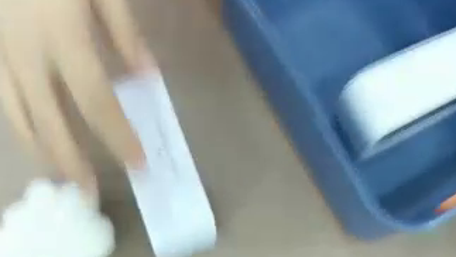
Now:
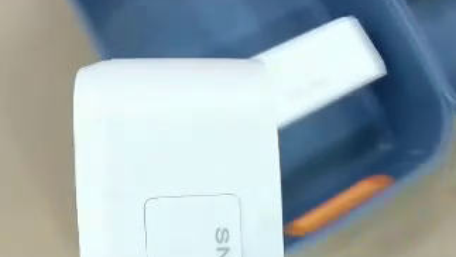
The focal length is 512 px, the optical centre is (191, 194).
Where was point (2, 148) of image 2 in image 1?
hidden
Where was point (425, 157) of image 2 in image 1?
out of view
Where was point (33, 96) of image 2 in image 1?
[189, 99]
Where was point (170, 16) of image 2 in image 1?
[309, 35]
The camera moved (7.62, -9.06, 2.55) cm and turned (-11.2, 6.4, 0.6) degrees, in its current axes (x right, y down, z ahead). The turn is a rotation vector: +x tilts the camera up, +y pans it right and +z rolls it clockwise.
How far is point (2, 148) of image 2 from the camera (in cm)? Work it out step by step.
Match in image 1: hidden, so can't triangulate
Depth by eye ≈ 39.3 cm
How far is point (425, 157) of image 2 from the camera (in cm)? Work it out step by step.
Match in image 1: out of view, so can't triangulate
Depth by eye ≈ 33.6 cm
